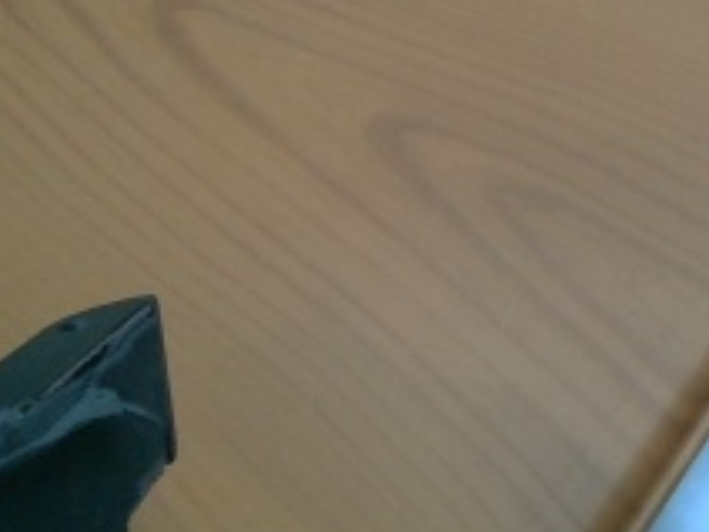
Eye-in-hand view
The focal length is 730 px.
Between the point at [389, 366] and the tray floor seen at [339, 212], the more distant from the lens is the tray floor seen at [339, 212].
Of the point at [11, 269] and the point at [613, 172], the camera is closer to the point at [613, 172].
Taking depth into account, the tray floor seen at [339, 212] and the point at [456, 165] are 3.2 cm apart.
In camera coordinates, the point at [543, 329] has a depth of 15.7 cm.
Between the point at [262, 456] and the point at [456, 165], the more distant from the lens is the point at [456, 165].
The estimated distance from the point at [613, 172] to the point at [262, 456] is 10.6 cm.
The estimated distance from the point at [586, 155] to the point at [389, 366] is 7.4 cm.
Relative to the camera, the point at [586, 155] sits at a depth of 17.9 cm.
